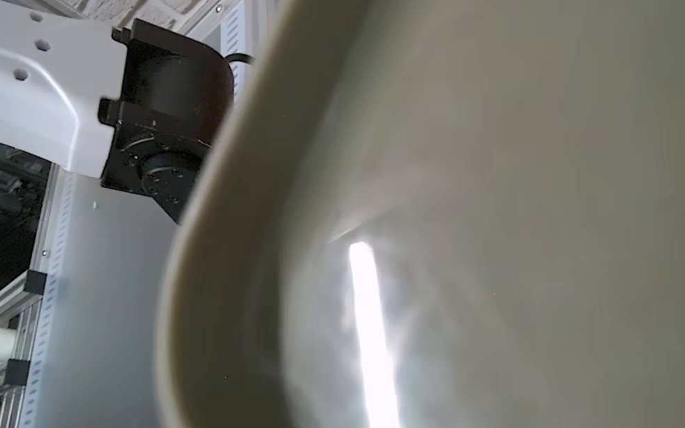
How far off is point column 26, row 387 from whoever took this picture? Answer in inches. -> Roughly 21.6 in.
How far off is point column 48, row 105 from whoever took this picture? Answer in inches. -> Roughly 9.0 in.
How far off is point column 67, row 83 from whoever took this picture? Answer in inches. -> Roughly 8.9 in.
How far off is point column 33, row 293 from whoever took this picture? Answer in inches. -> Roughly 23.5 in.
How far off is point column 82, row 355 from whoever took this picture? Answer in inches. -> Roughly 18.9 in.
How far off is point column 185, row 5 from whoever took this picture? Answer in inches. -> Roughly 22.5 in.
